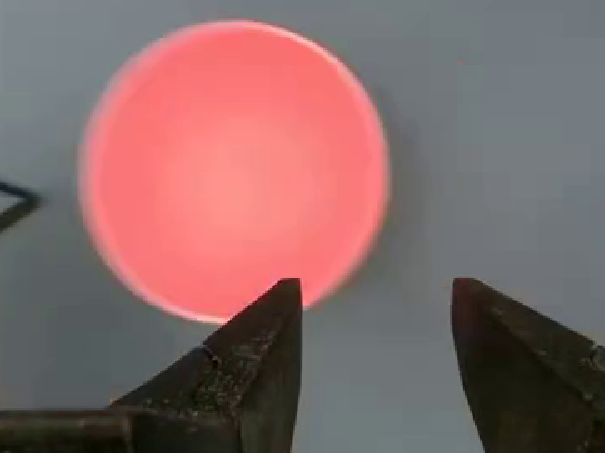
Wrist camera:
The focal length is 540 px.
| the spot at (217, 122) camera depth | 30.2 centimetres. |
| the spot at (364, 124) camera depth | 25.9 centimetres. |
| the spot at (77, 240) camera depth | 39.8 centimetres. |
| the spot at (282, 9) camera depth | 40.7 centimetres. |
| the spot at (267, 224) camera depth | 29.7 centimetres. |
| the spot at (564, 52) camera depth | 37.9 centimetres. |
